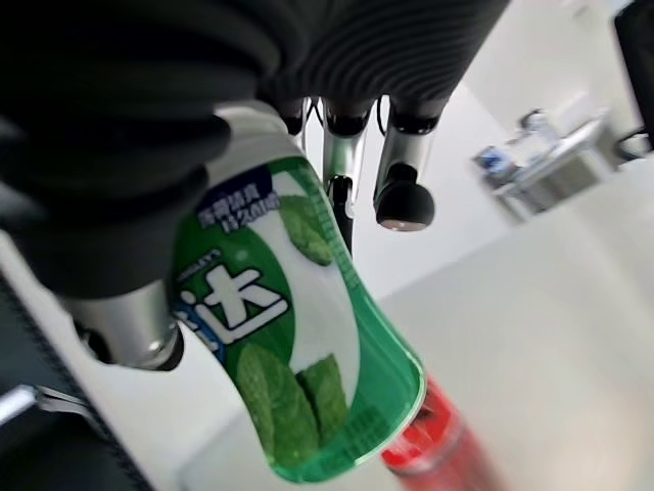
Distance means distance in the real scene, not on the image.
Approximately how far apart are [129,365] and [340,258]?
57 mm

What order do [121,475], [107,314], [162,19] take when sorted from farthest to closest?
[121,475] → [107,314] → [162,19]

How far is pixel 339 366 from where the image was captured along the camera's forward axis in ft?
0.267

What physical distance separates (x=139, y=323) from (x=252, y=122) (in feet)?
0.180

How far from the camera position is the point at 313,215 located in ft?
0.271

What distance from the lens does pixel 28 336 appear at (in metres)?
0.621

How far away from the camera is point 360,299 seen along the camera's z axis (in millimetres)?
85

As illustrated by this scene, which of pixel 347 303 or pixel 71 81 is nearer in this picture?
pixel 71 81

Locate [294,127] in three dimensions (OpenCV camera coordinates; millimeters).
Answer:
(-7, -53, 127)

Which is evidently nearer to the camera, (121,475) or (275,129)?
(275,129)

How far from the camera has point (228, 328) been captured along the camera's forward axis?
0.081 meters

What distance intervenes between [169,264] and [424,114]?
92mm

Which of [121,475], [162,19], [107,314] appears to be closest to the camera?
[162,19]

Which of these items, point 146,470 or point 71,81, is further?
point 146,470

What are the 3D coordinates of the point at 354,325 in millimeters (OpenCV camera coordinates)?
(11, 17, 83)

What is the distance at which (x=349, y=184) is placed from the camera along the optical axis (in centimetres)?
15.2

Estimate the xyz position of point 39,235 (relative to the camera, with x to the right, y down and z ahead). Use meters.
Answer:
(-0.043, -0.004, 0.051)

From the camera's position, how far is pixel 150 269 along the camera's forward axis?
63mm

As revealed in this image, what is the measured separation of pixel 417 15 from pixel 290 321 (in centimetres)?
6.9

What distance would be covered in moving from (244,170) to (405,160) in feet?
0.233

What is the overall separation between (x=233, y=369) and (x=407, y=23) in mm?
85

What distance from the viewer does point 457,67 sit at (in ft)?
0.253

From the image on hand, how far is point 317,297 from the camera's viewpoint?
8.2cm
